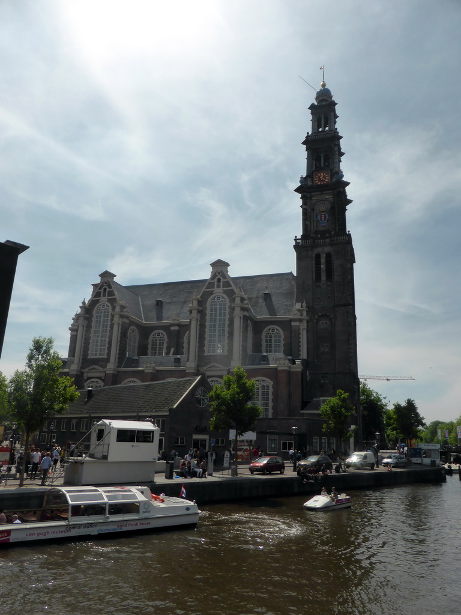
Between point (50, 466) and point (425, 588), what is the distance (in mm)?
23254

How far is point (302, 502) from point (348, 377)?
100ft

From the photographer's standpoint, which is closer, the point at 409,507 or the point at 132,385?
the point at 409,507

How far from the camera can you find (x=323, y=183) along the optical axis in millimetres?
69188

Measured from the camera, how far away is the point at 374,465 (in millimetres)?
49688

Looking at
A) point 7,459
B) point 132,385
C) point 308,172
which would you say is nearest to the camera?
point 7,459

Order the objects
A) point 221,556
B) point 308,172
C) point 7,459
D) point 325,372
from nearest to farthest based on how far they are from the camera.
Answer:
1. point 221,556
2. point 7,459
3. point 325,372
4. point 308,172

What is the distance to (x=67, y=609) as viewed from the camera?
39.0 ft

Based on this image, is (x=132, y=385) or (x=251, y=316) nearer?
(x=132, y=385)

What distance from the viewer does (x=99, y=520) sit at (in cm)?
1906

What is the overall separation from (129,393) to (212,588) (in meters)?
28.6

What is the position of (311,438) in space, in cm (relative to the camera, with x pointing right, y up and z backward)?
(914, -1467, -5047)

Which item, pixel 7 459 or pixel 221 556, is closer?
pixel 221 556

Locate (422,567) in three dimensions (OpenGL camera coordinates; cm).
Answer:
(730, -986, -1705)

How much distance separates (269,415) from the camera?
177 ft

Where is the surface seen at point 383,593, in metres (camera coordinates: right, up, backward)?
(4.84, -9.01, -14.18)

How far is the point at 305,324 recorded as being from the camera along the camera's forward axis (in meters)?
60.8

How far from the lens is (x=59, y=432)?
4525 centimetres

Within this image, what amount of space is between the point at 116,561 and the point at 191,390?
2232 cm

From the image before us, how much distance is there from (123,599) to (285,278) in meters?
58.5

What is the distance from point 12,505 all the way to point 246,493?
14.7 meters

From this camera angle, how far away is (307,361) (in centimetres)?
6047

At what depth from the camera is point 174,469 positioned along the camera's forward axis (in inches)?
1268
